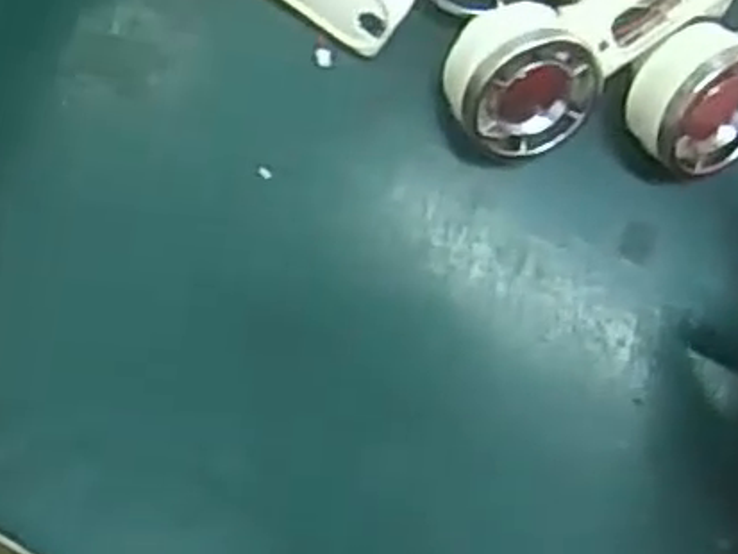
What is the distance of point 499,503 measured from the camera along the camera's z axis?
36.9cm

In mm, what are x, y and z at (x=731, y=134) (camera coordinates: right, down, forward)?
(100, -39, 307)

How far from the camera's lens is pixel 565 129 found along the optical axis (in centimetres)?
30.9

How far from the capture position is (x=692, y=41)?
0.965ft

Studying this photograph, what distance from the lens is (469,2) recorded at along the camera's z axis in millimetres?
309

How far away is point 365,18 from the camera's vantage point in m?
0.31

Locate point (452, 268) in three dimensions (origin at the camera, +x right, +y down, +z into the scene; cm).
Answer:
(2.6, -0.3, 35.3)

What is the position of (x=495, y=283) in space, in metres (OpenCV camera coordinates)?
(0.039, 0.002, 0.350)

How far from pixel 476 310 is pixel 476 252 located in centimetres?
1.9

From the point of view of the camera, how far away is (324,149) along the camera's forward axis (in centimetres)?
35.0

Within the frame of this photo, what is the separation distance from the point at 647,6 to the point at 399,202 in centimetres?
9.9

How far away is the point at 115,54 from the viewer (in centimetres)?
32.2

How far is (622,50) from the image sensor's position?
0.30 m

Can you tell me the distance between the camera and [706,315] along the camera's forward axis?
332 millimetres
